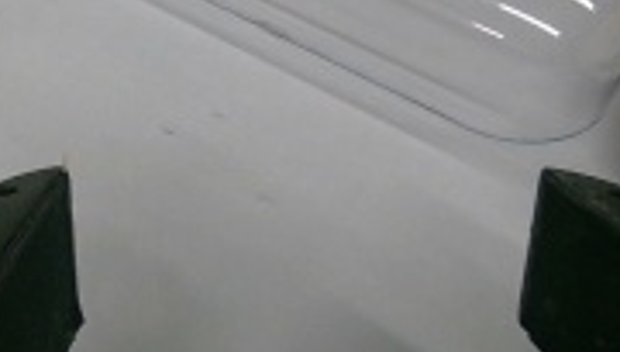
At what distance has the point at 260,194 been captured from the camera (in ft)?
0.439

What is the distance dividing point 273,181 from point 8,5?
2.80 inches

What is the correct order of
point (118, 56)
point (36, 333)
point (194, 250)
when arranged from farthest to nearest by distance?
point (118, 56), point (194, 250), point (36, 333)

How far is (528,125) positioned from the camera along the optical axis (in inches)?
5.93

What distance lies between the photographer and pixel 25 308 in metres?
0.075

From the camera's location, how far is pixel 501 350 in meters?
0.122

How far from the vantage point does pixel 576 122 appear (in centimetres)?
15.2

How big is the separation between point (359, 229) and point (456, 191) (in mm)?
20

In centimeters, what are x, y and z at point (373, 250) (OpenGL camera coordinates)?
(1.0, -1.3, -13.0)

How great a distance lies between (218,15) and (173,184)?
45 millimetres

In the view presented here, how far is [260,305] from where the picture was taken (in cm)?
12.1

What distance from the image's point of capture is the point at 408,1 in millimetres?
169

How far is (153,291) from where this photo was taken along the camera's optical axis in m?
0.120

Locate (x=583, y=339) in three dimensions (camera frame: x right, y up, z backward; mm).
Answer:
(31, -19, -88)

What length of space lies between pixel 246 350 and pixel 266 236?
0.021m

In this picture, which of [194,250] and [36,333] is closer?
[36,333]

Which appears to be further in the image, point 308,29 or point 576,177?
point 308,29

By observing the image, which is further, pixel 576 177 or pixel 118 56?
pixel 118 56

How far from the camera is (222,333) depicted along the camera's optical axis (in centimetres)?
11.7

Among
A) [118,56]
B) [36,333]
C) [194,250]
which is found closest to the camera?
[36,333]

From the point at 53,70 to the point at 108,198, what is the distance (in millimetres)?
34

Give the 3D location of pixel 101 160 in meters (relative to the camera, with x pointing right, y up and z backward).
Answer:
(-0.038, 0.003, -0.134)

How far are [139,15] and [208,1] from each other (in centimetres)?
1.5
